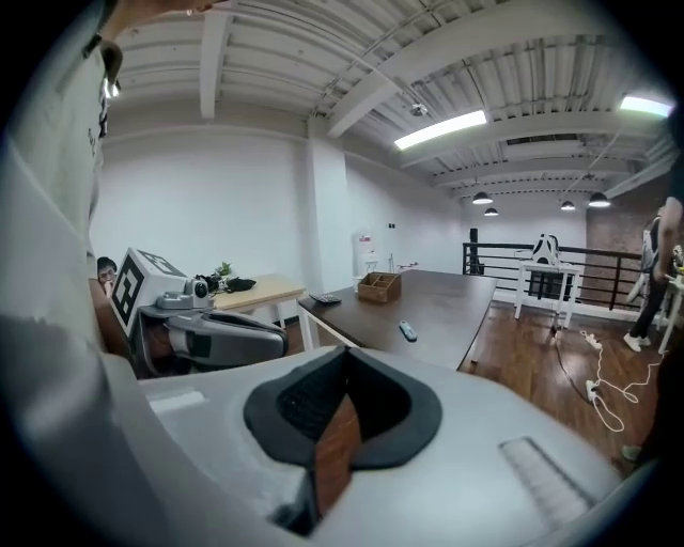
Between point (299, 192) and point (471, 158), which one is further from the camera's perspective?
point (471, 158)

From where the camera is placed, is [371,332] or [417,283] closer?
[371,332]

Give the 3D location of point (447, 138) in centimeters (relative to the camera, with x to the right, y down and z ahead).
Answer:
(182.4, -229.1, 212.5)

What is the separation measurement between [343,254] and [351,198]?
989mm

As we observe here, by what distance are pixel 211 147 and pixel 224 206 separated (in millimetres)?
745

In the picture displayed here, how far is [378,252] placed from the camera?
9.785 feet

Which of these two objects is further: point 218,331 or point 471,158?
point 471,158

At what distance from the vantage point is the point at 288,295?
1096 mm

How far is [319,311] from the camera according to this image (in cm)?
74.2

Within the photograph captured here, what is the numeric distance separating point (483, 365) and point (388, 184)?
3.236 metres

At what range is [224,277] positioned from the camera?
1.469 metres

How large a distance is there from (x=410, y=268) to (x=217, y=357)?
3.813m

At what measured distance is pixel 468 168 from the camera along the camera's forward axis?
317.6 centimetres

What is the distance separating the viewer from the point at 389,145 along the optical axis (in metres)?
2.675

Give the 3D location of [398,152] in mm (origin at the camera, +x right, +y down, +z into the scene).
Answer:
(1133, -2432, 2907)

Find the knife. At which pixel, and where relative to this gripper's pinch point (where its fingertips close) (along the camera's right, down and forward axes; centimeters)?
[406,332], offset (20.9, 15.9, 37.9)

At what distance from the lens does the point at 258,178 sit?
5.473 ft

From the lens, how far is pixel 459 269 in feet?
17.956
